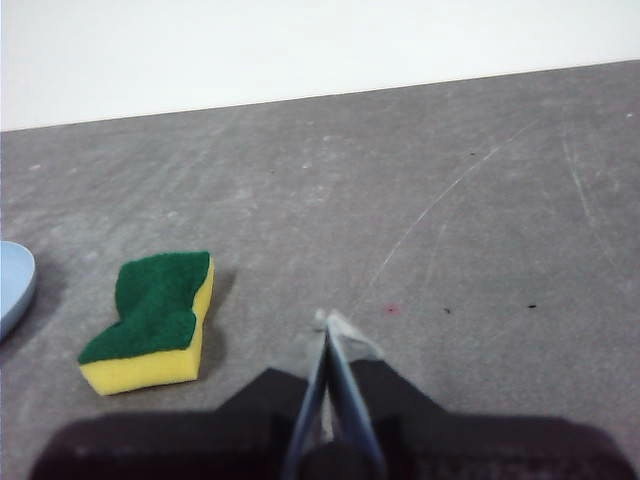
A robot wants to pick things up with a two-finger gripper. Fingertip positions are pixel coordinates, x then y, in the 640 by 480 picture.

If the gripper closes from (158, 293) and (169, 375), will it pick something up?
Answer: No

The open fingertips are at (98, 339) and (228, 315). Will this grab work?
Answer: Yes

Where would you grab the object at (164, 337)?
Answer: [[102, 325], [226, 307]]

